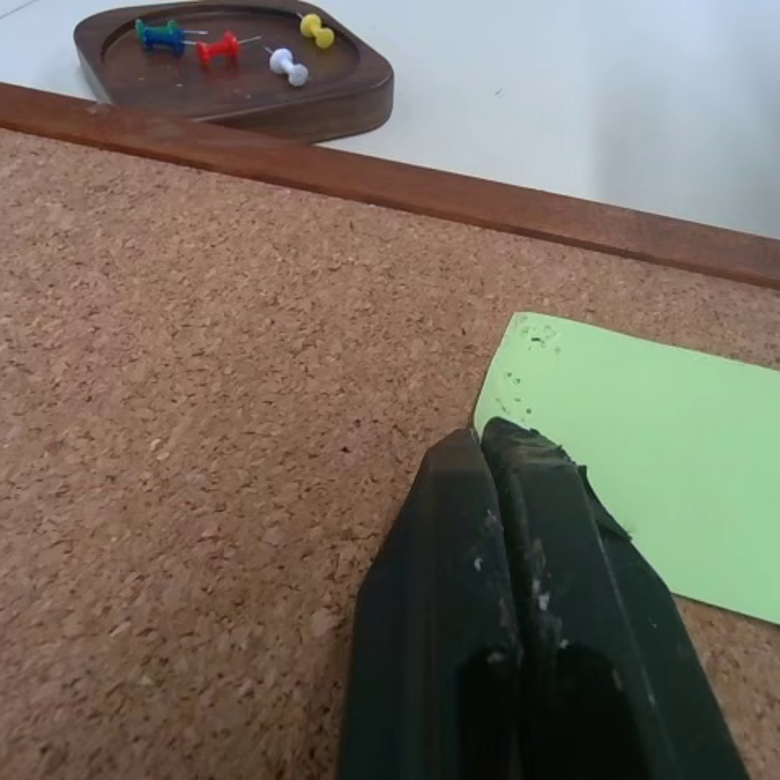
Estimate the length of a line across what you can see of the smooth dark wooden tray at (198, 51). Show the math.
Real span ≈ 10.8 cm
Endpoints: (77, 28), (392, 88)
Span in pixels = sqrt((392 - 77)^2 + (88 - 28)^2) = 321 px
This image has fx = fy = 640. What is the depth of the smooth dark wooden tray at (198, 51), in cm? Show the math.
Depth = focal length * real span / span in pixels = 640 * 10.8 / 321 = 21.5 cm
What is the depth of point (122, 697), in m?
0.079
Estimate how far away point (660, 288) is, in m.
0.146
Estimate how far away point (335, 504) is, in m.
0.100
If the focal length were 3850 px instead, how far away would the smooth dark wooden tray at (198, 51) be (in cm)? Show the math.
Depth = focal length * real span / span in pixels = 3850 * 10.8 / 321 = 129.5 cm
